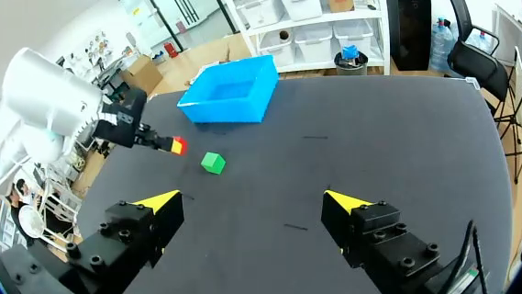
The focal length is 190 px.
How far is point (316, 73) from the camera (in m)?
1.591
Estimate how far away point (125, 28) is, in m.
3.633
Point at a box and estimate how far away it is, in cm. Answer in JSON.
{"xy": [229, 100], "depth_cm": 39.2}
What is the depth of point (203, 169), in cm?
38.8
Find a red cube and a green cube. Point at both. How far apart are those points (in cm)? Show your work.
Red cube: at (178, 145), depth ≈ 35.3 cm
Green cube: at (214, 161), depth ≈ 35.2 cm
Gap across the image ≈ 7.8 cm
Depth gap = 35.3 - 35.2 = 0.1 cm
Distance = √(gap across the image² + depth gap²) = √(7.8² + 0.1²) = 7.8 cm
